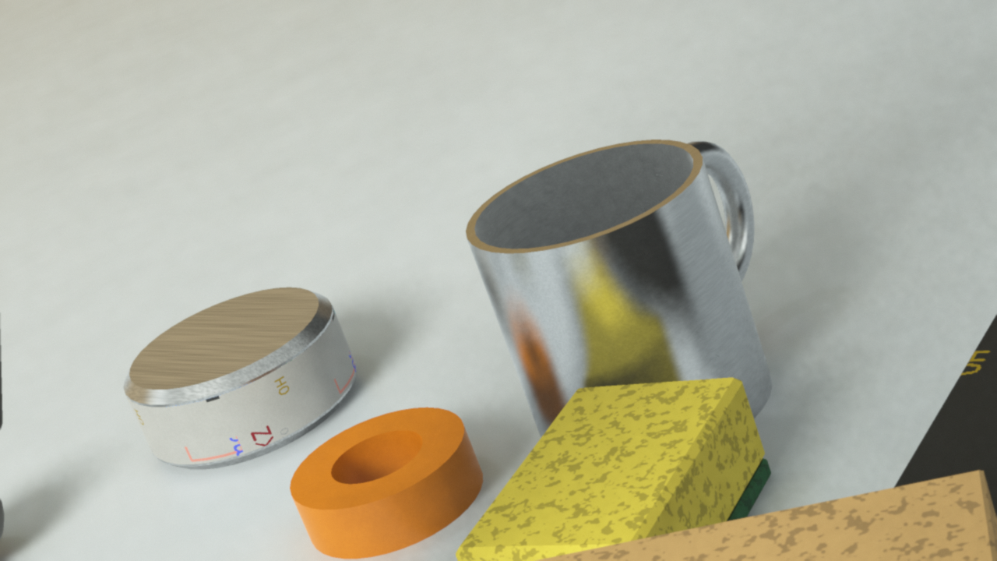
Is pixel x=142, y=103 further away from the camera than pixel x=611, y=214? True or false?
true
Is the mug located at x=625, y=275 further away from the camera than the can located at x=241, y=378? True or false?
false
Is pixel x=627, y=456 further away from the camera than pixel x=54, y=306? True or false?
false
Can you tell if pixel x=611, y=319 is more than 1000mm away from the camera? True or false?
false
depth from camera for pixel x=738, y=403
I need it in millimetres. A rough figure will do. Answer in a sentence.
The camera is separated from pixel x=738, y=403 by 546mm.
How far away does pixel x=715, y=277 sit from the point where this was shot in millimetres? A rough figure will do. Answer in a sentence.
The distance from the camera to pixel x=715, y=277 is 581mm.
